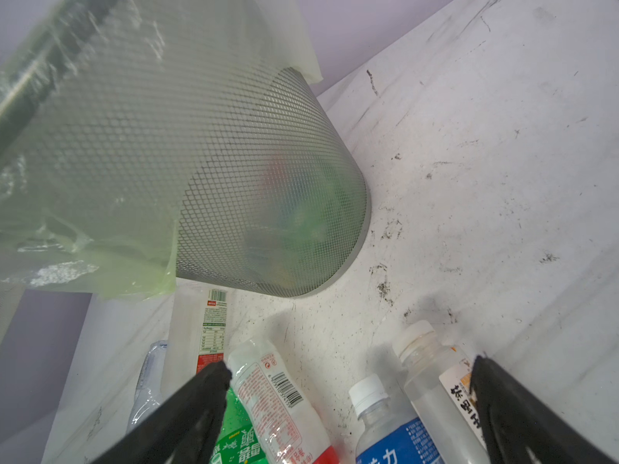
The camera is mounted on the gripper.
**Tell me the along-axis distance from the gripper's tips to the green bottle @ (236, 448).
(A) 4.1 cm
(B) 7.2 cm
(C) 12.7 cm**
(B)

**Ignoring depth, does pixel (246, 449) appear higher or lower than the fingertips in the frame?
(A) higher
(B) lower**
(B)

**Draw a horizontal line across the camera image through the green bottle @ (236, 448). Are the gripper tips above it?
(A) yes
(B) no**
(A)

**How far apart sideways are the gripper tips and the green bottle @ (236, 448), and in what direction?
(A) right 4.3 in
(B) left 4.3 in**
(B)

